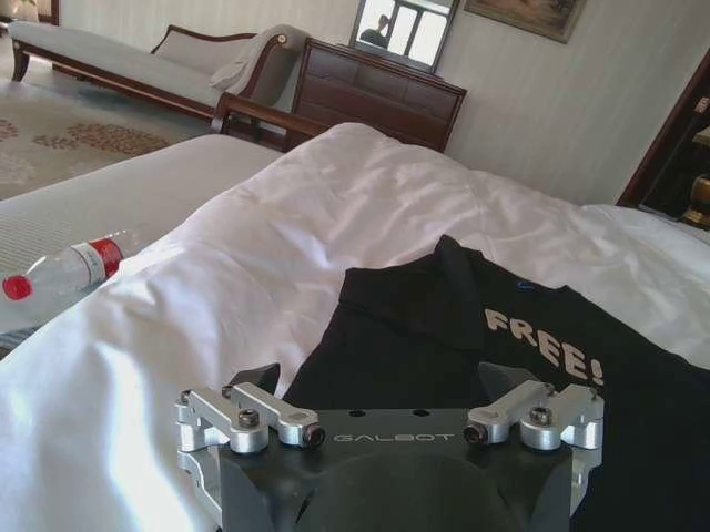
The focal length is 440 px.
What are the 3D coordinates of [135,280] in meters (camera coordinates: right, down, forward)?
(-0.199, 0.008, 0.392)

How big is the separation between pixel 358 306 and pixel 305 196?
1.035 ft

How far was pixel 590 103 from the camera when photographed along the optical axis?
338.2cm

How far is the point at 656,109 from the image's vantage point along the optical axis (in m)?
3.347

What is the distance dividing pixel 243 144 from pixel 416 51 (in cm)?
225.1

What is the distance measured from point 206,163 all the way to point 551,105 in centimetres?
304.0

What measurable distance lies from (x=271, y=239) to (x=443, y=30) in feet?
10.907

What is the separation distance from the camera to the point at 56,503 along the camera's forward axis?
0.765 ft

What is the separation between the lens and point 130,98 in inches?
142.22

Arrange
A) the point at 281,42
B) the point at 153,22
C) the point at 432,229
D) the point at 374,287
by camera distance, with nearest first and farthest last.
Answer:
the point at 374,287 → the point at 432,229 → the point at 281,42 → the point at 153,22

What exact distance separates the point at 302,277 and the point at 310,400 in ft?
0.702

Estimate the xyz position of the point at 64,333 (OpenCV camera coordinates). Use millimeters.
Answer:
(-213, 45, 317)

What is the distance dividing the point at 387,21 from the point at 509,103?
44.80 inches

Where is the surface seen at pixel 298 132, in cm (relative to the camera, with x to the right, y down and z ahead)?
(-23.8, -57.3, 179.4)

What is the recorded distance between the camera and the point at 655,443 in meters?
0.459

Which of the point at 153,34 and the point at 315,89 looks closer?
the point at 315,89

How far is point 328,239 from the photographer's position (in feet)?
2.129

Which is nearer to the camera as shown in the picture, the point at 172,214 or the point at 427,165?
the point at 172,214

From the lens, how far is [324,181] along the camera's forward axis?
854 millimetres

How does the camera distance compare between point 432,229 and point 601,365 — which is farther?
point 432,229

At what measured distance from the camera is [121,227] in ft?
2.856

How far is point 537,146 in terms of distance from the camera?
3564 millimetres

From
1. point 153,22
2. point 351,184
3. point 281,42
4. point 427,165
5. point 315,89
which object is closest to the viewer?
point 351,184
